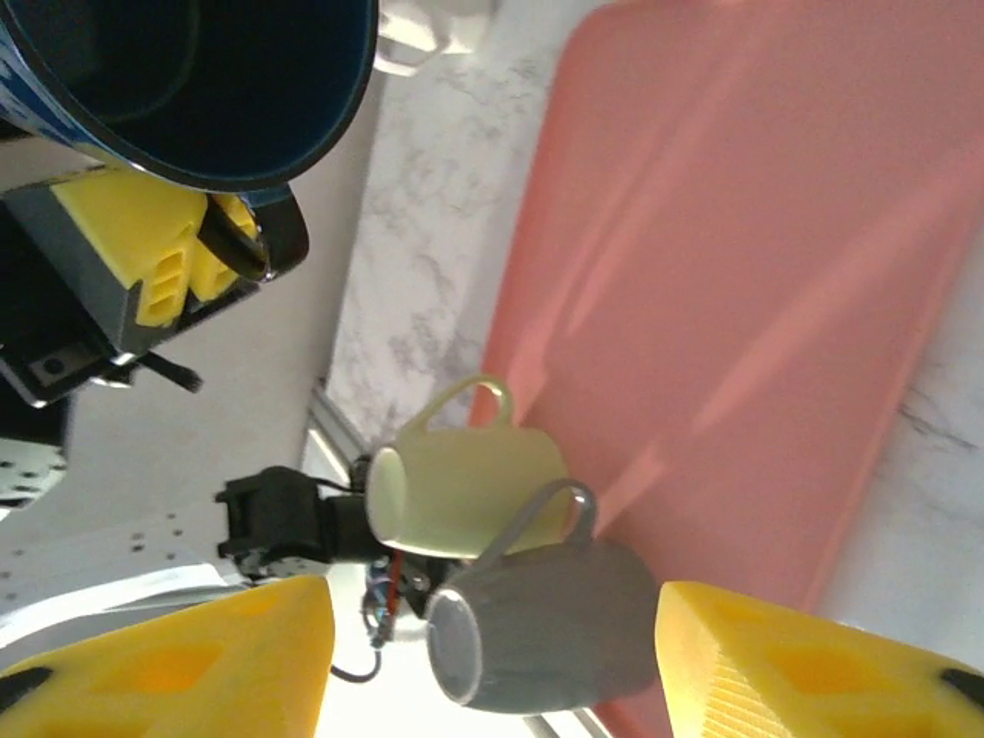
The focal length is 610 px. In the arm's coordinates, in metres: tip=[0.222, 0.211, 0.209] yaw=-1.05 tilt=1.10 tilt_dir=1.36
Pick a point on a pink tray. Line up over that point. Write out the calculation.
Pink tray: at (757, 192)
Where the gripper would land: (979, 552)
Gap right in the picture ≈ -0.062 m
Gap up in the picture ≈ 0.158 m
Picture right, in the arm's axes = (cos(yaw), sin(yaw)) = (cos(-1.05), sin(-1.05)) = (0.498, -0.867)
Picture up, in the arm's axes = (-sin(yaw), cos(yaw)) = (0.867, 0.498)
Move = gap right × picture right + gap up × picture up = -0.062 × (0.498, -0.867) + 0.158 × (0.867, 0.498) = (0.106, 0.132) m
New position = tip + move = (0.222, 0.211) + (0.106, 0.132) = (0.328, 0.343) m
Distance to move = √(0.106² + 0.132²) = 0.169 m
Lined up already (within 0.02 m)? 0.169 ≥ 0.02, so no
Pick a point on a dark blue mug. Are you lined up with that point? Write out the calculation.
Dark blue mug: at (217, 96)
Where the gripper would land: (979, 552)
Gap right in the picture ≈ -0.103 m
Gap up in the picture ≈ 0.140 m
Picture right, in the arm's axes = (cos(yaw), sin(yaw)) = (cos(-1.05), sin(-1.05)) = (0.498, -0.867)
Picture up, in the arm's axes = (-sin(yaw), cos(yaw)) = (0.867, 0.498)
Move = gap right × picture right + gap up × picture up = -0.103 × (0.498, -0.867) + 0.140 × (0.867, 0.498) = (0.070, 0.159) m
New position = tip + move = (0.222, 0.211) + (0.070, 0.159) = (0.292, 0.370) m
Distance to move = √(0.070² + 0.159²) = 0.174 m
Lined up (within 0.02 m)? 0.174 ≥ 0.02, so no
